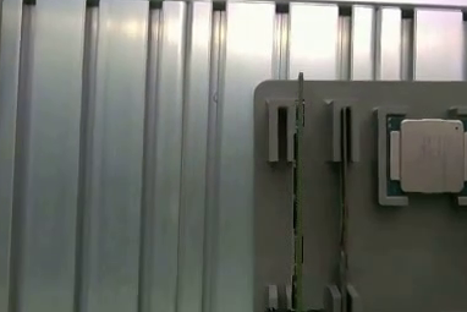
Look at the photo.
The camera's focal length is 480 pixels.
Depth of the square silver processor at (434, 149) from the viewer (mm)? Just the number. 280
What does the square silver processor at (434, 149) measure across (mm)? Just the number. 39
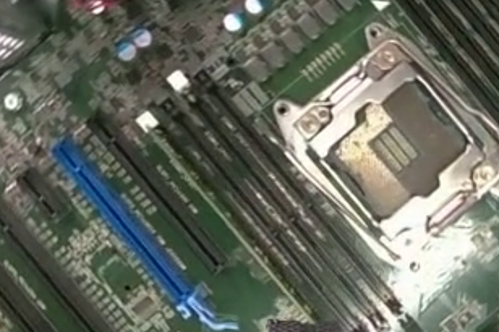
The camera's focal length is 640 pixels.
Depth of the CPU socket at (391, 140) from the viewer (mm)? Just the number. 300
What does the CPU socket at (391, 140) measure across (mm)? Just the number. 77
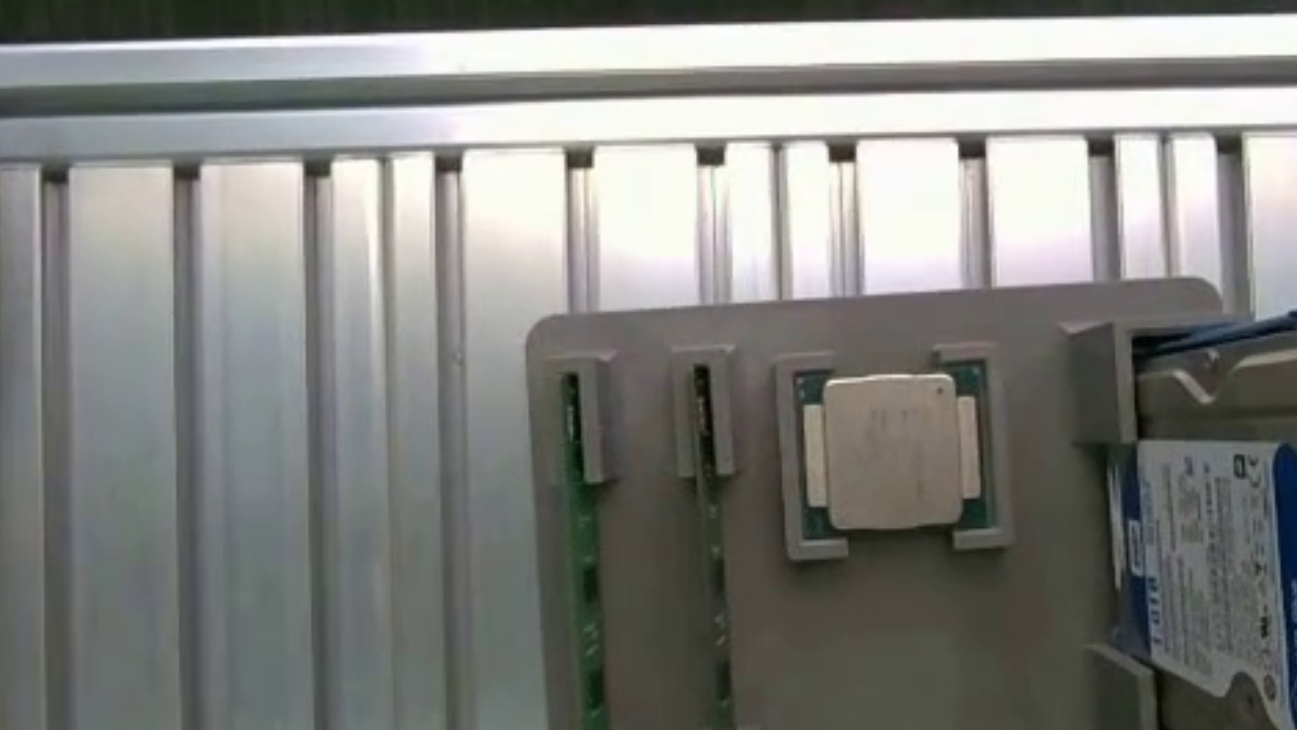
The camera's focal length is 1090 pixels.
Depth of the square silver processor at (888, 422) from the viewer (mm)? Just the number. 306
